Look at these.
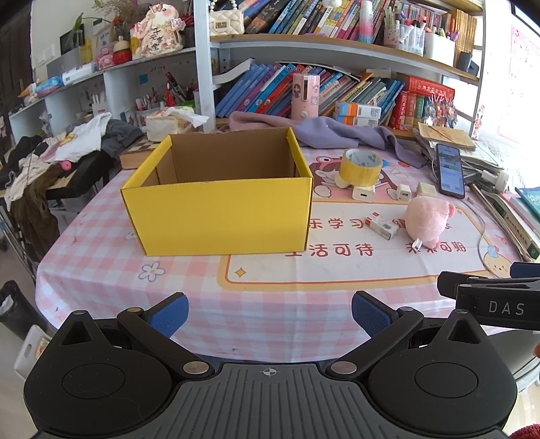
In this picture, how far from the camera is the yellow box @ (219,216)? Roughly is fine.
304 millimeters
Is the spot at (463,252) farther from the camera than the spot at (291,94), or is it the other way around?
the spot at (291,94)
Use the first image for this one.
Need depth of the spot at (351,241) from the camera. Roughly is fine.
373 millimeters
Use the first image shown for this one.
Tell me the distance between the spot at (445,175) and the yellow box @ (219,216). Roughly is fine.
549 millimeters
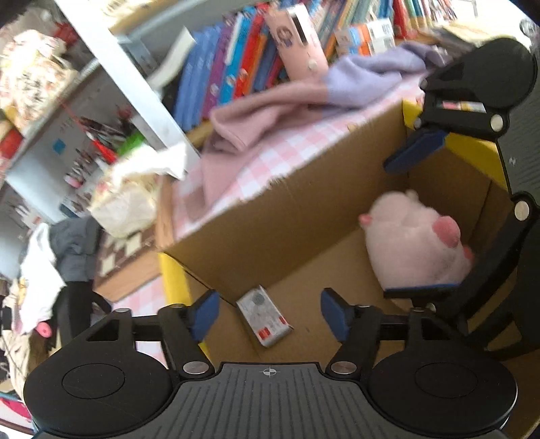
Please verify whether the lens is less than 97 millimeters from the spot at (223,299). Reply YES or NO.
NO
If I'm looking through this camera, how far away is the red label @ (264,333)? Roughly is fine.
215 millimeters
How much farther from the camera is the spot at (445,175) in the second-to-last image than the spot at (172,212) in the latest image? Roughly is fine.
98 millimeters
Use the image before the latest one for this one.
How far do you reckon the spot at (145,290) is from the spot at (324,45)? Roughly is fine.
826 millimeters
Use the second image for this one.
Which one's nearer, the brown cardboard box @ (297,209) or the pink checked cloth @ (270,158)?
the brown cardboard box
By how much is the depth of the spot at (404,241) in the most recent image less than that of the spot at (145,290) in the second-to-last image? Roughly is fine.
133 millimeters
